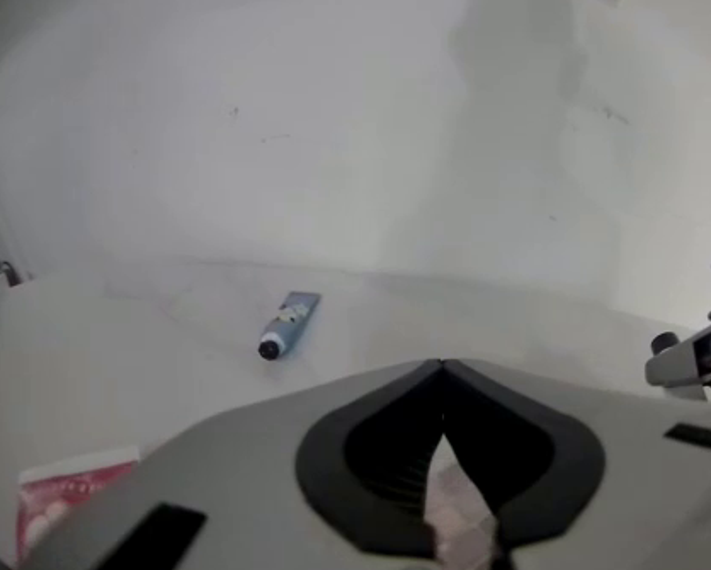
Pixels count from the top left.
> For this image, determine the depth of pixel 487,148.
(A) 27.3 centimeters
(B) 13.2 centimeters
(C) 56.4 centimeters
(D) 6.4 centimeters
A
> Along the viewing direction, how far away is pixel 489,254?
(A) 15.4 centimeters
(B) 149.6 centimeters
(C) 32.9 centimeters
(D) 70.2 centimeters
C
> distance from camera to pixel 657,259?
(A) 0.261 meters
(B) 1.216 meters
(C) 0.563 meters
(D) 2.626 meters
A
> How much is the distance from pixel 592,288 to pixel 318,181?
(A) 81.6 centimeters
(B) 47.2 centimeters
B
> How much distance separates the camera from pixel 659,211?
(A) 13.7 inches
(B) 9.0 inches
B
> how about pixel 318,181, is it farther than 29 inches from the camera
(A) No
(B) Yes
A
